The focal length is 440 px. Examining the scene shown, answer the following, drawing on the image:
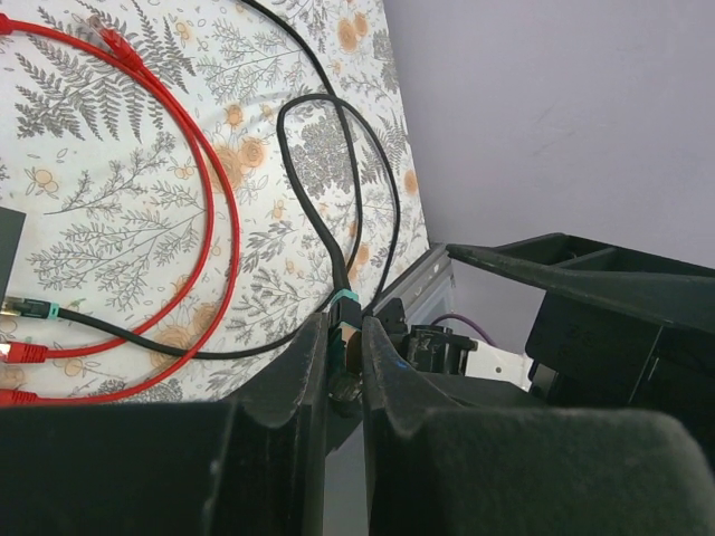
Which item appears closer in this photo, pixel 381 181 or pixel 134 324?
pixel 134 324

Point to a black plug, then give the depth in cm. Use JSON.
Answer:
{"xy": [344, 324], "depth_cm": 14.5}

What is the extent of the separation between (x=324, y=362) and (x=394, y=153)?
0.596 m

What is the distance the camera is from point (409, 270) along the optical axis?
72.3 centimetres

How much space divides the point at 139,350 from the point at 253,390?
1.024 feet

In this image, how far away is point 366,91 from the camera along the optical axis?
0.602 m

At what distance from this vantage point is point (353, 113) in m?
0.575

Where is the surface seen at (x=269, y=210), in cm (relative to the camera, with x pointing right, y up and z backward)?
(-8.4, 6.5, -46.4)

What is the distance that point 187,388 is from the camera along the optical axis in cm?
39.0

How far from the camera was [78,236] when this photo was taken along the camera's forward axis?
314mm

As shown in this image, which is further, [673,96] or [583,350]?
[673,96]

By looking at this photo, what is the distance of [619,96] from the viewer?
56.1 centimetres

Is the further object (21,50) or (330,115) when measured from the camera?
(330,115)

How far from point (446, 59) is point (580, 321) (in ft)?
1.892

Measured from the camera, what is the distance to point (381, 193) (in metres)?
0.638

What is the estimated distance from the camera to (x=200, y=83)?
393 mm

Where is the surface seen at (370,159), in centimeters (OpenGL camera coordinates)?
(3.0, 15.8, -61.4)

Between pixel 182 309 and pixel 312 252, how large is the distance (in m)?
0.179
